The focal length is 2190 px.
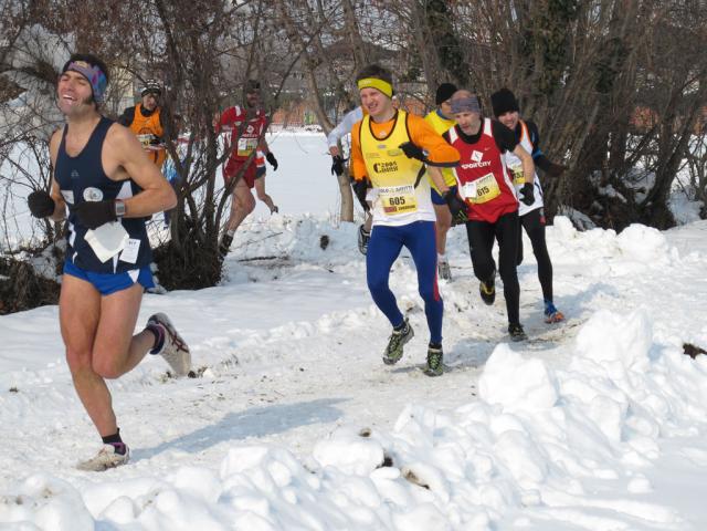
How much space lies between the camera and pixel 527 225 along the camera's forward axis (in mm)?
17500

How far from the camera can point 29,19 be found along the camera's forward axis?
18719 millimetres

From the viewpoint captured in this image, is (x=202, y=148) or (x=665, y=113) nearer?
(x=202, y=148)

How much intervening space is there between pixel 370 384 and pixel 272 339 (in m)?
2.68

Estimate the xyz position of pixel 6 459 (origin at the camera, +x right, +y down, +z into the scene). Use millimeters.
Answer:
(-1624, 906, 10258)

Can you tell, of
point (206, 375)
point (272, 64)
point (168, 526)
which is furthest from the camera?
point (272, 64)

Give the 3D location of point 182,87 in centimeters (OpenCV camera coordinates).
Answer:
(-157, -163, 2019)

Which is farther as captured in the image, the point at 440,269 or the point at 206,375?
the point at 440,269

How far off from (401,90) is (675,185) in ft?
50.3

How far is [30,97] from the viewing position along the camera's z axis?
19344 mm

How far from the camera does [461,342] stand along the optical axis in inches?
663

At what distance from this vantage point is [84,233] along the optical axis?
9.55 metres

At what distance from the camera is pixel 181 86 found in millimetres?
20109

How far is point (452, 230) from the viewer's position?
28.5 m

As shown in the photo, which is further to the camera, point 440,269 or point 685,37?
point 685,37

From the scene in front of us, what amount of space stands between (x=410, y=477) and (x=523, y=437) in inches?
49.3

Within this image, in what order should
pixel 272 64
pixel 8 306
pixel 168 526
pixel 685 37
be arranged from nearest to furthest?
pixel 168 526
pixel 8 306
pixel 272 64
pixel 685 37

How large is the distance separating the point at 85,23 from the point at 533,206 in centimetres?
415

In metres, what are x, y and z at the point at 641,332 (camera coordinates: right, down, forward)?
(1.71, 0.40, 13.01)

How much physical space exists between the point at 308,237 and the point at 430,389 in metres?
13.7

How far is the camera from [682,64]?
3509 cm

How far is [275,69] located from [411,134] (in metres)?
8.50

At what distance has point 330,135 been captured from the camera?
19.9 meters
